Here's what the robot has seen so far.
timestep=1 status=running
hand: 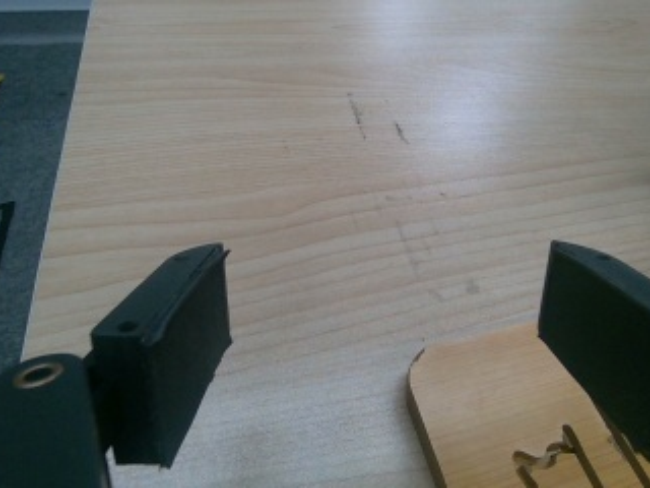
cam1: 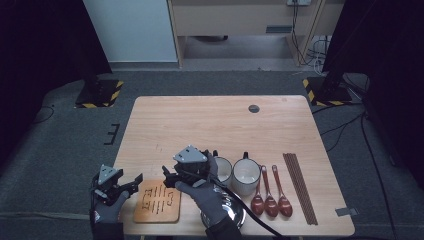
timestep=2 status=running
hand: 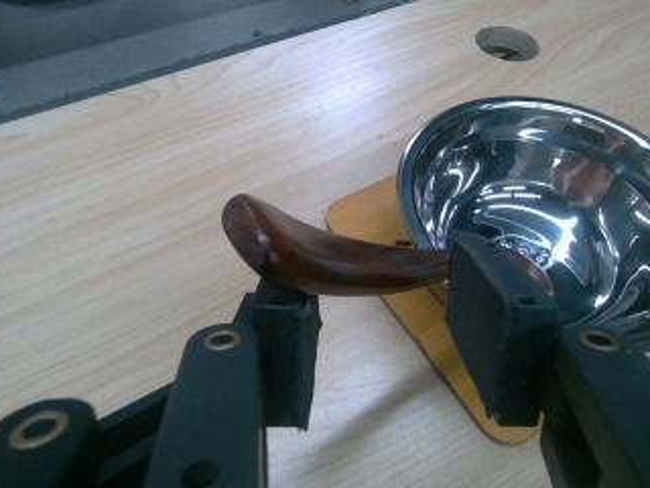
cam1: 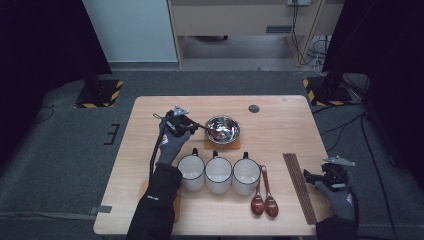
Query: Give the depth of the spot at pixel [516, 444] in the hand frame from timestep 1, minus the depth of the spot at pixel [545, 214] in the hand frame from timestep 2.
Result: -8.5 cm
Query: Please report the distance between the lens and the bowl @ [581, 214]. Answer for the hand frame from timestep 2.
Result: about 21.0 cm
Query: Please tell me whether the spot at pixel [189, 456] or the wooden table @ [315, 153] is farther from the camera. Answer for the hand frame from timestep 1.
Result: the wooden table @ [315, 153]
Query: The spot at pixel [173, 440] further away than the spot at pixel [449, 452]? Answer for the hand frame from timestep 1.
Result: nope
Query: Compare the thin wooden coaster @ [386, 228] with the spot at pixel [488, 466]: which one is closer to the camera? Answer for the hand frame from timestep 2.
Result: the spot at pixel [488, 466]
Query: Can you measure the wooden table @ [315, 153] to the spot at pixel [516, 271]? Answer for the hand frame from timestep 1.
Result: about 11.1 cm
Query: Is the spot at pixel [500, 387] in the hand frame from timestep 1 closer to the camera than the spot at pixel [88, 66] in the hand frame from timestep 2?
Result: yep
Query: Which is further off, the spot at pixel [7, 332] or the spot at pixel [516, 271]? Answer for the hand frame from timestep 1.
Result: the spot at pixel [7, 332]
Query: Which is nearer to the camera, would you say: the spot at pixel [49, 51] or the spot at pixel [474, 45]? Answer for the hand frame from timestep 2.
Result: the spot at pixel [474, 45]
